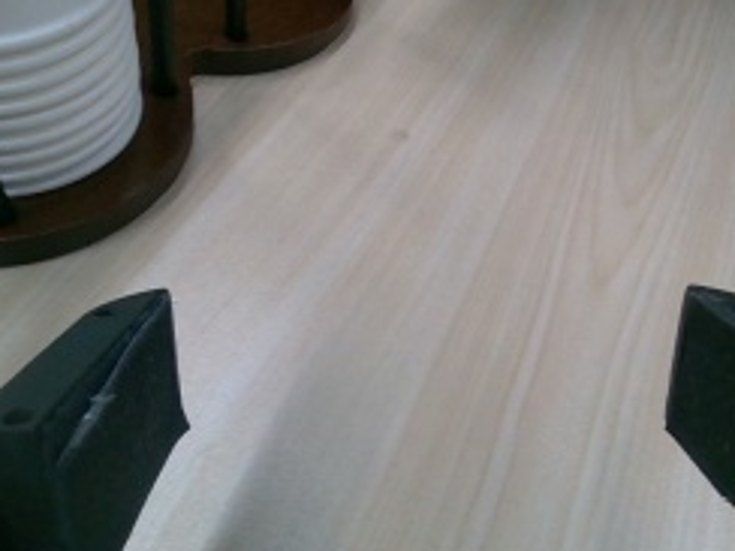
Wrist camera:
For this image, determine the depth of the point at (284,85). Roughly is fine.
about 23 cm
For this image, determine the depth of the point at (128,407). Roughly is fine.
about 8 cm
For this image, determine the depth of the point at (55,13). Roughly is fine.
about 14 cm
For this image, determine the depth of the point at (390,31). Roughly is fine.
about 26 cm
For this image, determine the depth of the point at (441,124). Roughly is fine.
about 23 cm
